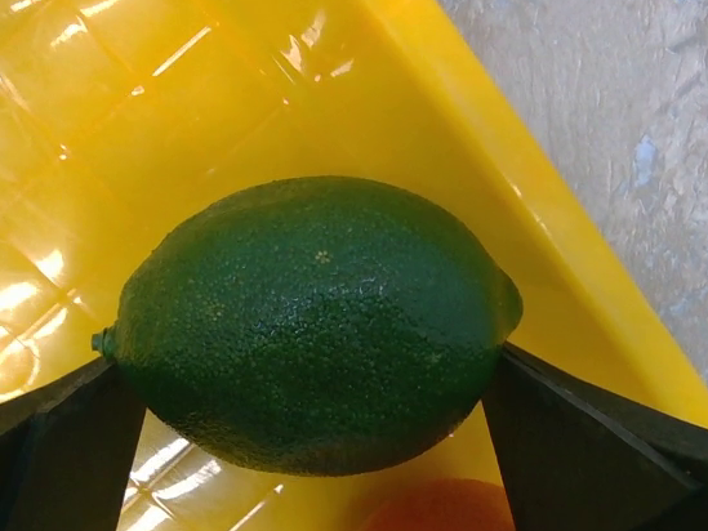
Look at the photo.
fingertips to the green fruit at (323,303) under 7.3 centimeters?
yes

